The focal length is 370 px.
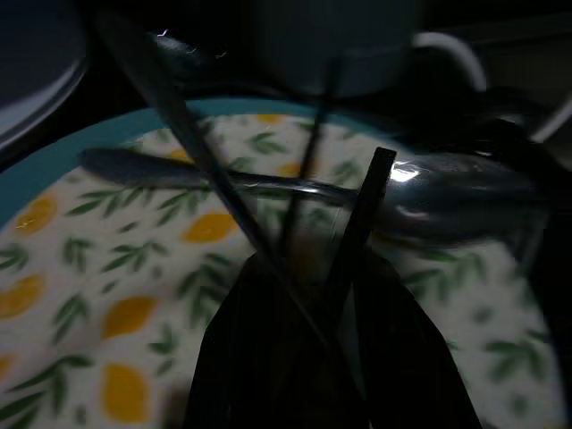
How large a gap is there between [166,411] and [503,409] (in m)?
0.090

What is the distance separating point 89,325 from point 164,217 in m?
0.041

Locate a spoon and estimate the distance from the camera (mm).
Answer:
(428, 201), 124 mm

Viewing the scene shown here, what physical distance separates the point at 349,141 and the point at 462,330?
0.089 meters

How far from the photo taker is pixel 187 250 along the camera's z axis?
0.419ft

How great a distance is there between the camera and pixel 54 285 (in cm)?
11.7

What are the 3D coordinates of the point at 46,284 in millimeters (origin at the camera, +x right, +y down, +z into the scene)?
(-78, 24, 117)

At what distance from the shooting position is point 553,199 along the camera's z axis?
0.168m

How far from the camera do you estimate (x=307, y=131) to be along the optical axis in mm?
165

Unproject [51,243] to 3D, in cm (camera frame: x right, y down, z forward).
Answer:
(-8.3, 1.1, 12.7)

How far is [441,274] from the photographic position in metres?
0.118

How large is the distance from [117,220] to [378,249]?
95 mm

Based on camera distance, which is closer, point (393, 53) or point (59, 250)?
point (59, 250)

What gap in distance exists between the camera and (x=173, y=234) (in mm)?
129

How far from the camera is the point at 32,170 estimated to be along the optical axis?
5.76 inches

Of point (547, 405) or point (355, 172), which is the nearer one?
point (547, 405)

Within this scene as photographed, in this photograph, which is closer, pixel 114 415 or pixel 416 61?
pixel 114 415

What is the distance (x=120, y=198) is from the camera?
0.136 meters
